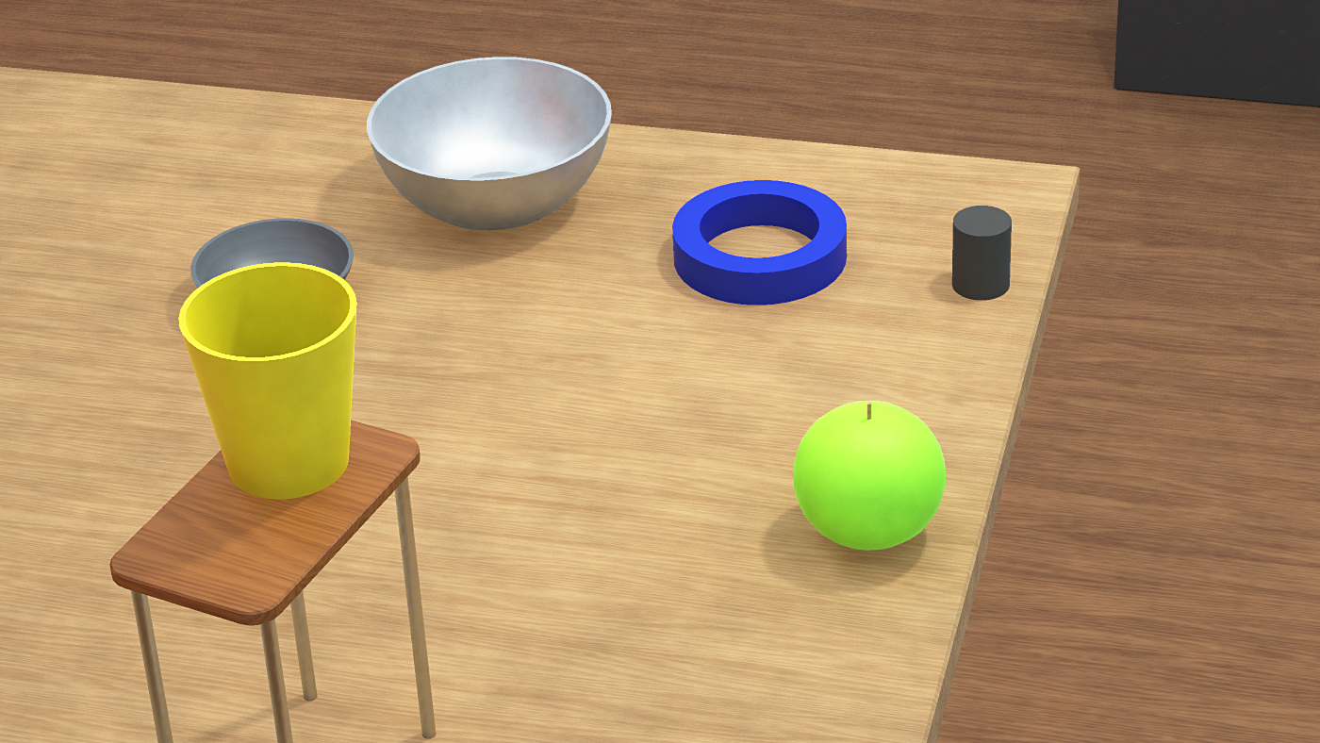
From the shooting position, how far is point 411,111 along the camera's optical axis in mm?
2015

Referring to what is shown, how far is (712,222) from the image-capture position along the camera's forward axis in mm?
1946

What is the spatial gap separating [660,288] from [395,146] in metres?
0.218

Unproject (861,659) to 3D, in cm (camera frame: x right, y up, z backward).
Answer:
(10.7, -15.2, -160.7)

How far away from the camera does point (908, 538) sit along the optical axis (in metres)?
1.663

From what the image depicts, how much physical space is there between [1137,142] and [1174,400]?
1.641 ft

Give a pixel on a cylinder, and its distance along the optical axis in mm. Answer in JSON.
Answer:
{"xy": [981, 253], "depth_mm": 1863}

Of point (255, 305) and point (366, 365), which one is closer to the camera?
point (255, 305)

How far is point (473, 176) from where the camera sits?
6.631 ft

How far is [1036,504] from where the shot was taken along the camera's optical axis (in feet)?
9.454

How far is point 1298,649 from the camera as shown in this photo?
8.841 feet

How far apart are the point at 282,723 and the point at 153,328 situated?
1.734 ft

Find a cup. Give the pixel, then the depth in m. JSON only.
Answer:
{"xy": [277, 397], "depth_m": 1.397}

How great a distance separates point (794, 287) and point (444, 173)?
0.275 metres

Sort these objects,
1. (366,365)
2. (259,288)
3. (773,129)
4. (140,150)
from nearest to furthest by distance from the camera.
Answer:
(259,288)
(366,365)
(140,150)
(773,129)

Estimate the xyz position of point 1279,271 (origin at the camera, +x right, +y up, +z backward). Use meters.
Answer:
(0.652, 0.106, -3.195)

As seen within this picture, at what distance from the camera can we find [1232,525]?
9.329 feet

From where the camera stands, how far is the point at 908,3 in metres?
3.715

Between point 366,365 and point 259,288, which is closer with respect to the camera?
point 259,288
